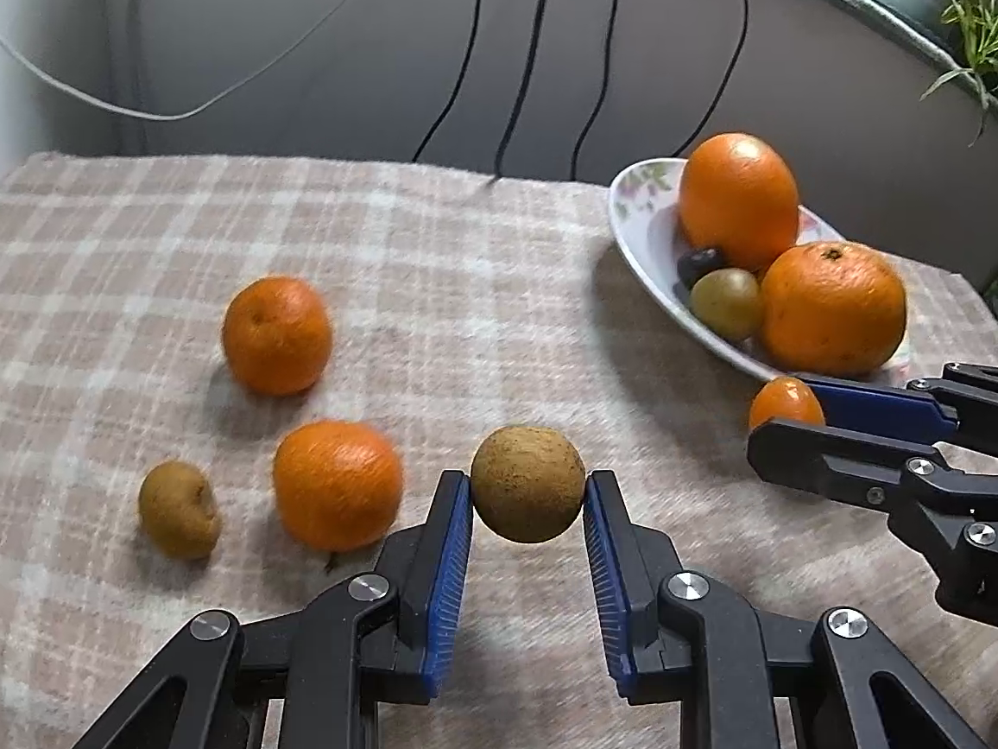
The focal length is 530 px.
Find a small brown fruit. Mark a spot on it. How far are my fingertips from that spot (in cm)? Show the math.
Where the fingertips would meet: pixel (528, 490), depth ≈ 13.1 cm
Small brown fruit: pixel (527, 472), depth ≈ 11.0 cm
Forward = object depth - fingertip depth = 11.0 - 13.1 = -2.1 cm
Right of the fingertips ≈ 0.0 cm
Down from the fingertips ≈ -0.9 cm
Total distance = sqrt(forward^2 + right^2 + down^2) = sqrt((-2.1)^2 + 0.0^2 + (-0.9)^2) = 2.3 cm
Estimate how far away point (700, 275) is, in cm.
23.7
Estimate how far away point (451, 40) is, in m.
0.346
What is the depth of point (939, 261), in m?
0.587
